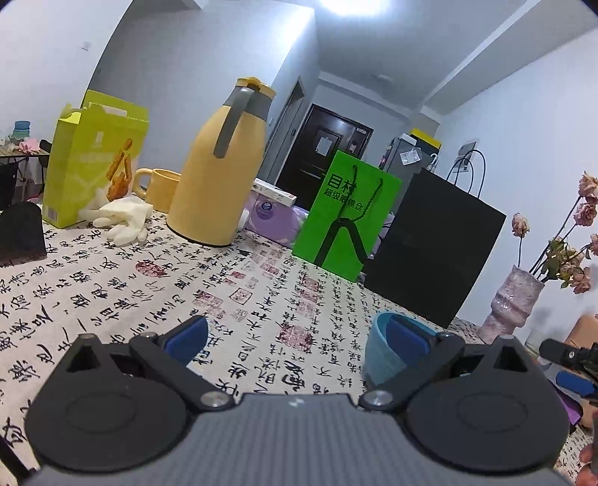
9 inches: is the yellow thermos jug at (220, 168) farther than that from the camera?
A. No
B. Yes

B

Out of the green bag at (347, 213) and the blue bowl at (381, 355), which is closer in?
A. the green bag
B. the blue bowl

B

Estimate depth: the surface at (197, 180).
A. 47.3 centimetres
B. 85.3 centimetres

A

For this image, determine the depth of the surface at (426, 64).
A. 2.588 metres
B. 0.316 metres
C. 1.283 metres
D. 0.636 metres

A

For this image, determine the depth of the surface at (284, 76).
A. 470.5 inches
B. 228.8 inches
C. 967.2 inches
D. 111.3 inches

D

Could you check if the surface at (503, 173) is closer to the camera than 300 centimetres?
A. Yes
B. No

A

